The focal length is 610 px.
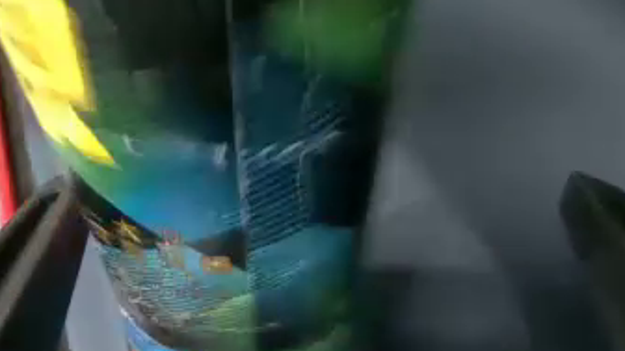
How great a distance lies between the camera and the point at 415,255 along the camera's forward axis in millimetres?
224

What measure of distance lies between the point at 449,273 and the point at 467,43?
0.495 feet

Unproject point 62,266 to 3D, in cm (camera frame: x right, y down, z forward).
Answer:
(-4.4, 1.6, 10.4)

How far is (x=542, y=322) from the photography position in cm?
20.5

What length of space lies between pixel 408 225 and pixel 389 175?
2.7cm

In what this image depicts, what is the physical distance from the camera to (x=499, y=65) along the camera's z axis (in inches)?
12.17

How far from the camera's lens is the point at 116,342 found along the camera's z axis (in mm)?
194

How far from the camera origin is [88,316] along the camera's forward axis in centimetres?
20.0

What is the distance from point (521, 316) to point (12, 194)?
0.639 ft

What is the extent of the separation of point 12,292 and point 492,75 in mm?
263

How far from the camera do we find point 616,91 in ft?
0.971

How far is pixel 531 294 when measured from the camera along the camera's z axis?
0.213 m

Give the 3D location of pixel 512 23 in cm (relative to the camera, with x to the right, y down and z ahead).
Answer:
(10.8, -8.2, 33.7)

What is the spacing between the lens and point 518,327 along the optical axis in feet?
0.668

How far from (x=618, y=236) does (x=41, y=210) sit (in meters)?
0.099

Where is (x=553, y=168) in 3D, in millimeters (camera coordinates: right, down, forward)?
(101, -3, 259)

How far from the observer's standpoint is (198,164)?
80 millimetres
